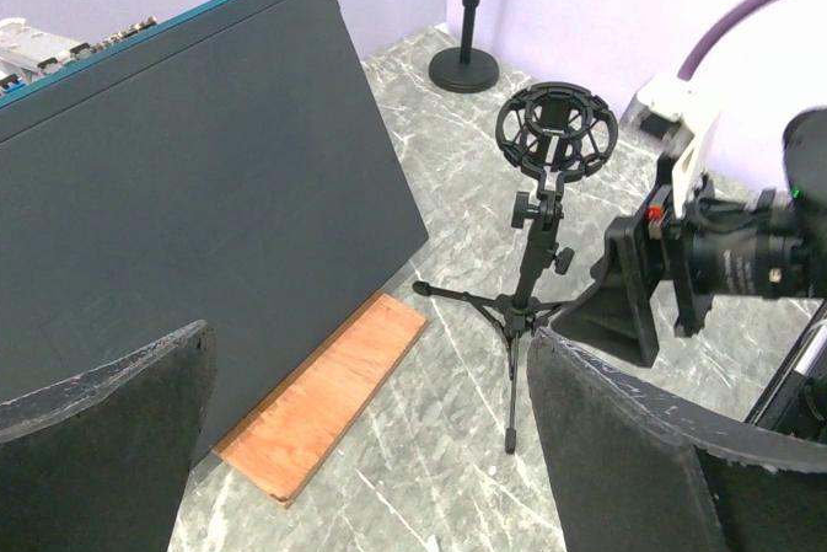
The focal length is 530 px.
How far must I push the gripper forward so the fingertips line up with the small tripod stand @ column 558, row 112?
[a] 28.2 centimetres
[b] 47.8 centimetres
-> [a]
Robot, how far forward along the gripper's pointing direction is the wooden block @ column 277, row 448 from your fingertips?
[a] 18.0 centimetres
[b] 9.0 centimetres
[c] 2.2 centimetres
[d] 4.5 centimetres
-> [b]
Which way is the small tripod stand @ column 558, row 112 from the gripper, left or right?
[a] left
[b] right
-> [b]
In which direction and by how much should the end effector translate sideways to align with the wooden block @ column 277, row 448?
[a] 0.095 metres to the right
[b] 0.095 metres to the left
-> [b]
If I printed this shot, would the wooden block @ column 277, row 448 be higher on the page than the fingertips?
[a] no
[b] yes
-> [a]
